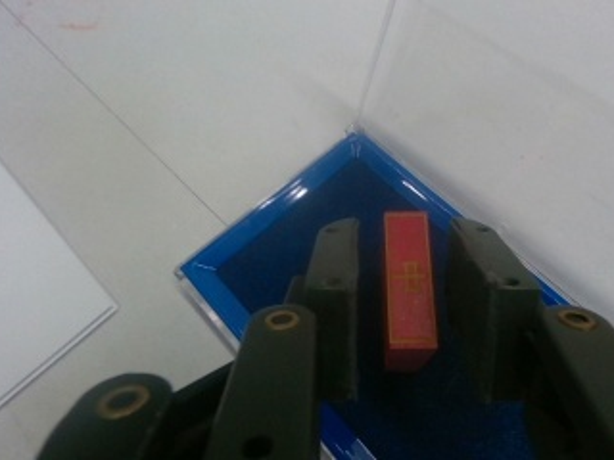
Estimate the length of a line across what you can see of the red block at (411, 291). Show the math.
Real size ~ 1.1 cm
Edge pixels: (382, 292), (432, 291)
Apparent size = sqrt((432 - 382)**2 + (292 - 291)**2) = 50 px
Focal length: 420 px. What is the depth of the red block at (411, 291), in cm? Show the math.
Depth = focal length * real size / apparent size = 420 * 1.1 / 50 = 9.2 cm
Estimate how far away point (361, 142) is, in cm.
15.7
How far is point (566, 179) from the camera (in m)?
0.17
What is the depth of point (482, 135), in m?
0.18
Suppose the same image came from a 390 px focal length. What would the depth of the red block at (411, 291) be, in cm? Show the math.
Depth = focal length * real size / apparent size = 390 * 1.1 / 50 = 8.6 cm
